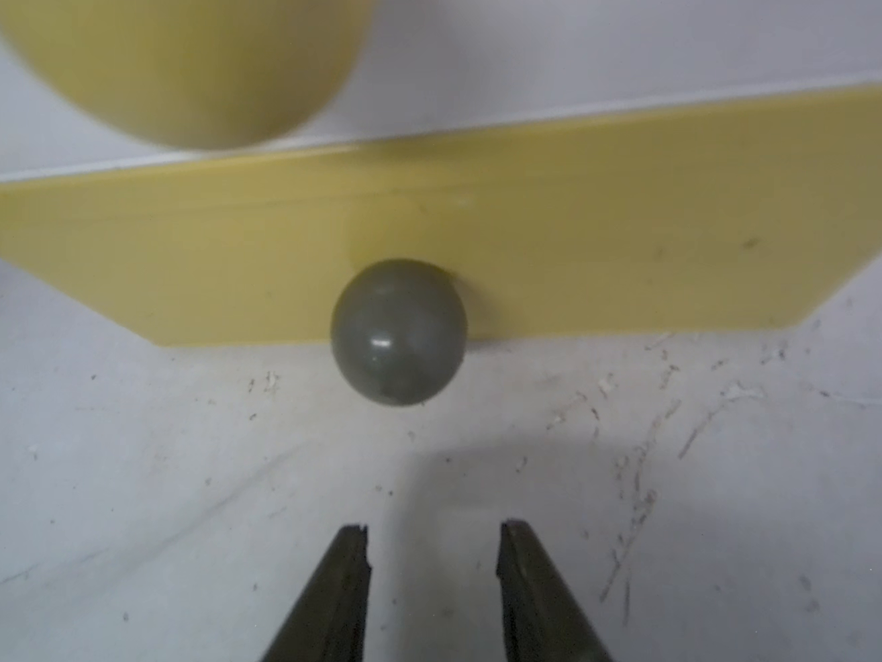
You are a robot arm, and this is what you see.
The lateral shift required before the jaws line up with the grey knob at (399, 326) is 0.6 centimeters left.
In the camera picture, the vertical way to aim at the grey knob at (399, 326) is up.
To be level with the grey knob at (399, 326), the gripper must still advance 1.0 centimeters.
